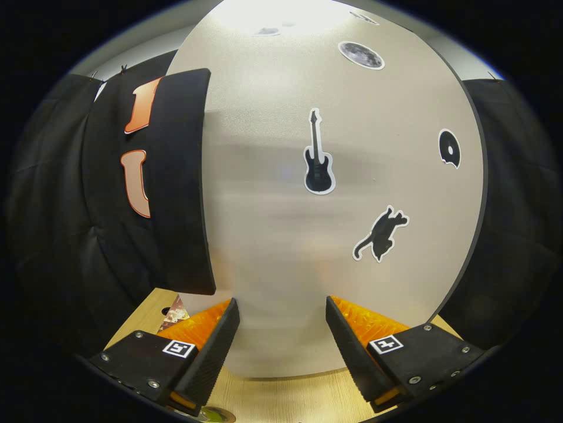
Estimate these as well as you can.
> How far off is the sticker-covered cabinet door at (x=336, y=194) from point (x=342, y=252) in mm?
51
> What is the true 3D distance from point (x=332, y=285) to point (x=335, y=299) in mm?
15
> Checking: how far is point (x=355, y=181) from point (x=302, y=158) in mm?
43
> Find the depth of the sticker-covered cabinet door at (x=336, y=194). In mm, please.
128
